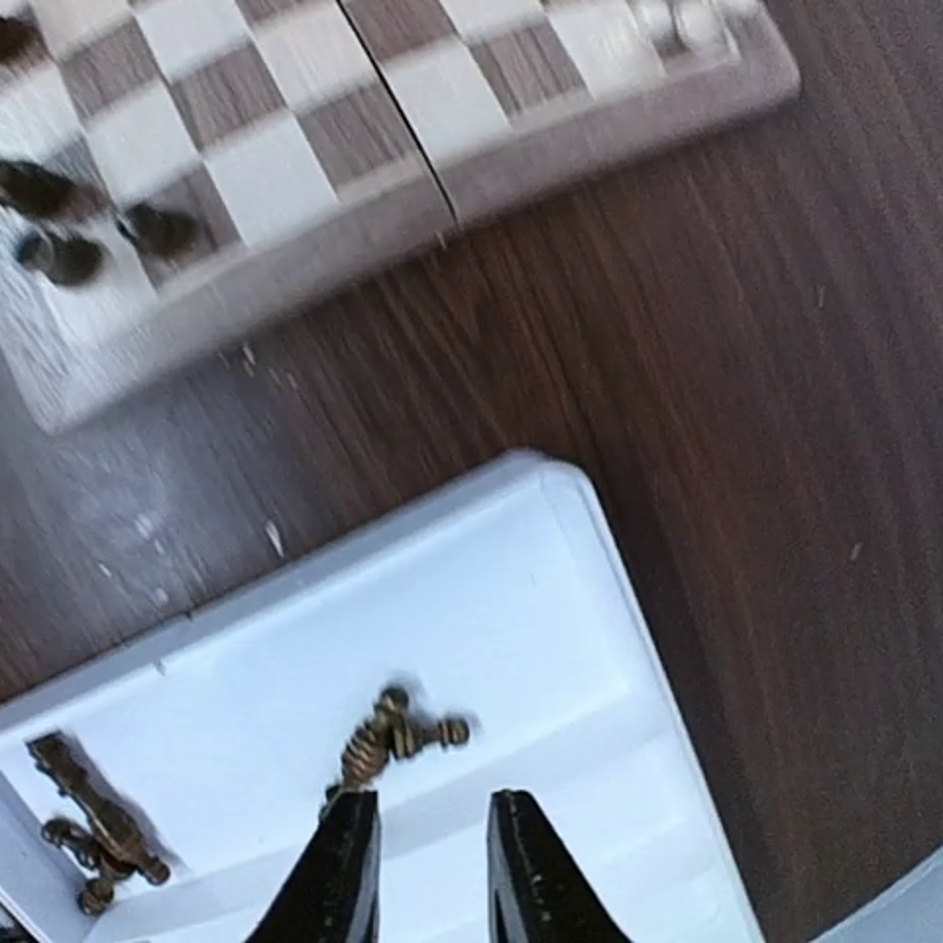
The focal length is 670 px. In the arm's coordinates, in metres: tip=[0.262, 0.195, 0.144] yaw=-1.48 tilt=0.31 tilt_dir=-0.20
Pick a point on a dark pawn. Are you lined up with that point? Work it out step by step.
Dark pawn: pixel (69, 260)
Going straight down, the gripper lands at: (395, 587)
Error right in the image ≈ -0.092 m
Error up in the image ≈ 0.107 m
Image right, in the arm's axes = (cos(yaw), sin(yaw)) = (cos(-1.48), sin(-1.48)) = (0.091, -0.996)
Image up, in the arm's axes = (-sin(yaw), cos(yaw)) = (0.996, 0.091)
Move = error right · image right + error up · image up = -0.092 · (0.091, -0.996) + 0.107 · (0.996, 0.091) = (0.098, 0.101) m
Goal = tip + move = (0.262, 0.195) + (0.098, 0.101) = (0.360, 0.296) m
Distance to move = √(0.098² + 0.101²) = 0.141 m
Lined up (within 0.02 m)? 0.141 ≥ 0.02, so no
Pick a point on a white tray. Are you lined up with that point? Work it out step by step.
White tray: pixel (488, 594)
Going straight down, the gripper lands at: (395, 587)
Error right in the image ≈ 0.032 m
Error up in the image ≈ -0.004 m
Image right, in the arm's axes = (cos(yaw), sin(yaw)) = (cos(-1.48), sin(-1.48)) = (0.091, -0.996)
Image up, in the arm's axes = (-sin(yaw), cos(yaw)) = (0.996, 0.091)
Move = error right · image right + error up · image up = 0.032 · (0.091, -0.996) + (-0.004) · (0.996, 0.091) = (-0.001, -0.032) m
Goal = tip + move = (0.262, 0.195) + (-0.001, -0.032) = (0.261, 0.163) m
Distance to move = √((-0.001)² + (-0.032)²) = 0.032 m
Lined up (within 0.02 m)? 0.032 ≥ 0.02, so no
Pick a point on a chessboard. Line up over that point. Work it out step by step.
Chessboard: pixel (331, 136)
Going straight down, the gripper lands at: (395, 587)
Error right in the image ≈ -0.016 m
Error up in the image ≈ 0.140 m
Image right, in the arm's axes = (cos(yaw), sin(yaw)) = (cos(-1.48), sin(-1.48)) = (0.091, -0.996)
Image up, in the arm's axes = (-sin(yaw), cos(yaw)) = (0.996, 0.091)
Move = error right · image right + error up · image up = -0.016 · (0.091, -0.996) + 0.140 · (0.996, 0.091) = (0.138, 0.029) m
Goal = tip + move = (0.262, 0.195) + (0.138, 0.029) = (0.400, 0.224) m
Distance to move = √(0.138² + 0.029²) = 0.141 m
Already lined up (within 0.02 m)? 0.141 ≥ 0.02, so no
